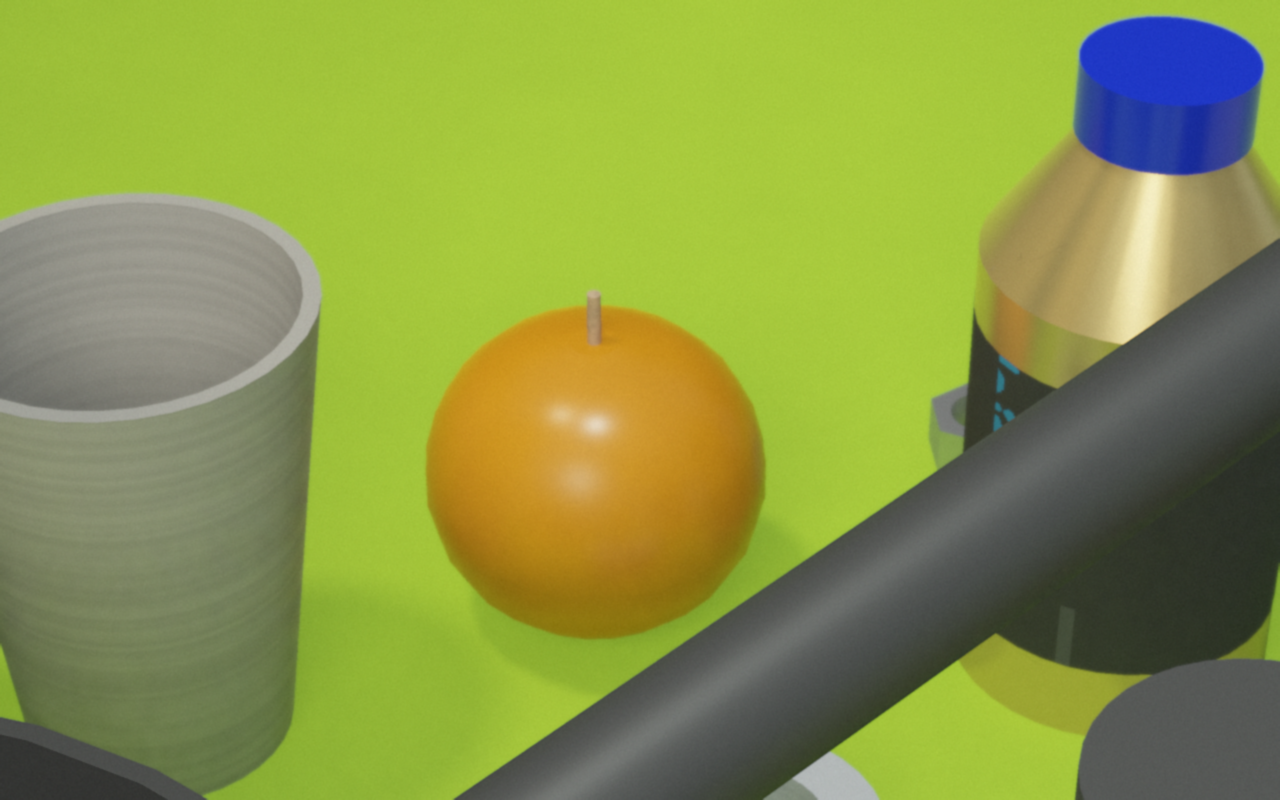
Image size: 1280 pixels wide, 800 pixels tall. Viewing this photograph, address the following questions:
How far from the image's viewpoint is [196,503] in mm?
501

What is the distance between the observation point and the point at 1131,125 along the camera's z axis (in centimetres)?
50.4

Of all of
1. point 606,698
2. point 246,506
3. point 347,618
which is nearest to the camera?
point 606,698

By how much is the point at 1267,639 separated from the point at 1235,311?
17.1cm

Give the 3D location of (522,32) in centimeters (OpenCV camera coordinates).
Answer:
(-2.9, -9.0, 77.1)

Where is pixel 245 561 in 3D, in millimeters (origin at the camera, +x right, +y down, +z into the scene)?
(-65, 27, 517)

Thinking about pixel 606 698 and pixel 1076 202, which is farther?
pixel 1076 202

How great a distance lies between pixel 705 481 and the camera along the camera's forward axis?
0.551 meters

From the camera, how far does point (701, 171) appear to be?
0.717m

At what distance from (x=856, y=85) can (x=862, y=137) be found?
24mm

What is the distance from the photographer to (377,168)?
0.718 m

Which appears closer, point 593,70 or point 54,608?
point 54,608

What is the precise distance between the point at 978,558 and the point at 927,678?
0.054 ft

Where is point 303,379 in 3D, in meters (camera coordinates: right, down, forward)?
(-0.055, -0.003, 0.509)

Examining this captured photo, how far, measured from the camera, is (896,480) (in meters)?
0.621

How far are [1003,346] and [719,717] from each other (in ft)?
0.541

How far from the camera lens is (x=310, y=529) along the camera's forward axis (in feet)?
1.994

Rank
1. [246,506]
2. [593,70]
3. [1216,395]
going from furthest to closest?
[593,70] > [246,506] > [1216,395]

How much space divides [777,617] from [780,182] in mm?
336

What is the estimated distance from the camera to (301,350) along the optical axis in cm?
50.4

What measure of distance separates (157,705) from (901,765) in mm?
130

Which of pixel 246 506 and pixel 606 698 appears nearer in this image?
pixel 606 698

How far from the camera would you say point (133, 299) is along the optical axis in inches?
21.49
